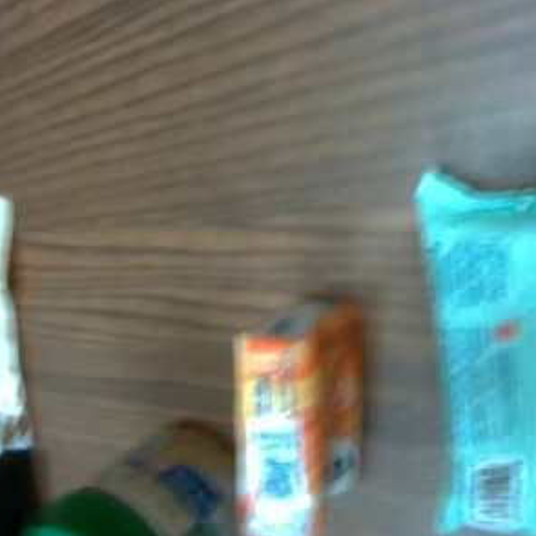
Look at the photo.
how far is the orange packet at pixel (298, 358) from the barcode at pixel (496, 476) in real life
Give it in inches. 3.0in
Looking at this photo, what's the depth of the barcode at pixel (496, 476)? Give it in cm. 19.1cm
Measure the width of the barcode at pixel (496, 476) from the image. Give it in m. 0.015m
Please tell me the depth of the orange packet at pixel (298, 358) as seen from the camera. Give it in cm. 18.2cm
